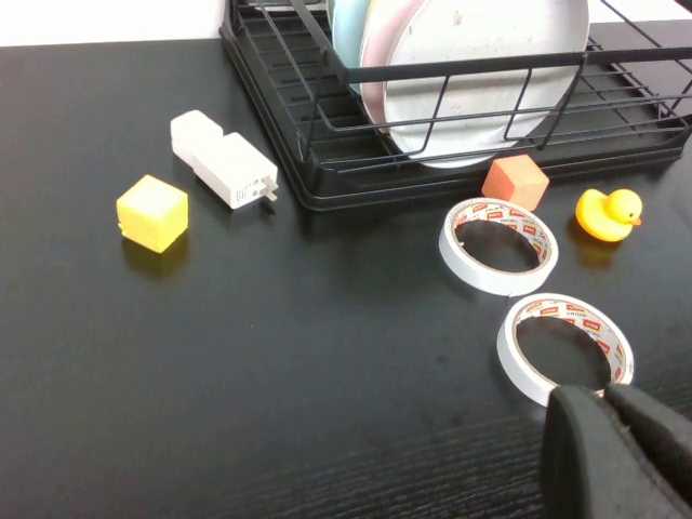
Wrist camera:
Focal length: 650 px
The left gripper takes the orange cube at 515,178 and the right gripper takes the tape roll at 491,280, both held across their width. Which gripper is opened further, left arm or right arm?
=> right arm
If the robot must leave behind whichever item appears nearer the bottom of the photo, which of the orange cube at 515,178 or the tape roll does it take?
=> the orange cube
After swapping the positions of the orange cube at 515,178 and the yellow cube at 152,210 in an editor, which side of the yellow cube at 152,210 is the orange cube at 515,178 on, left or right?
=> left
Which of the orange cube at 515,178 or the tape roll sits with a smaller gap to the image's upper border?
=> the orange cube
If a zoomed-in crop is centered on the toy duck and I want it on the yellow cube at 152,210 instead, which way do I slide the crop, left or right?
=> left
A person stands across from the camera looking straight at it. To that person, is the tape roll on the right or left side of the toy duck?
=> right
